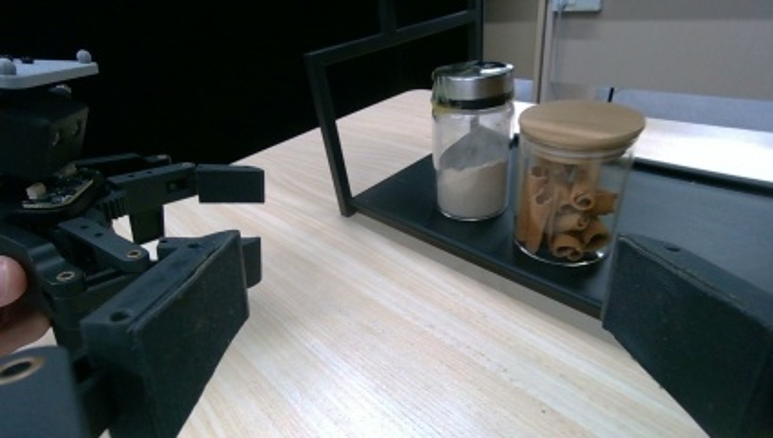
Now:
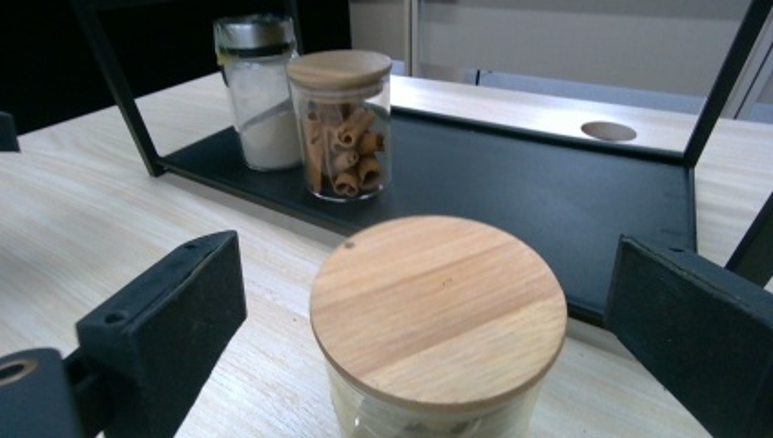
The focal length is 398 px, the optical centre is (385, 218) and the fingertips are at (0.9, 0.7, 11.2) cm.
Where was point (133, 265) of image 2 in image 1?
[352, 318]
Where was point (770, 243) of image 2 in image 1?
out of view
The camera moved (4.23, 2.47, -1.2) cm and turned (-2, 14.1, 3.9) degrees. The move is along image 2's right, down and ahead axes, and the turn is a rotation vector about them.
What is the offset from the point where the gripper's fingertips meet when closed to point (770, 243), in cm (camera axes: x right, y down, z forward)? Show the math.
Same point in image 1: out of view, so can't triangulate
Estimated depth ≈ 19.0 cm
Right of the camera = (x - centre x) · depth / focal length = (770 - 385) · 19.0 / 398 = 18.4 cm
Down from the camera = (y - centre y) · depth / focal length = (243 - 218) · 19.0 / 398 = 1.2 cm
From the fingertips = (right, down, depth) - fingertips = (18.4, 1.2, 19.0) - (0.9, 0.7, 11.2) = (17.5, 0.5, 7.8) cm
Between the fingers? no
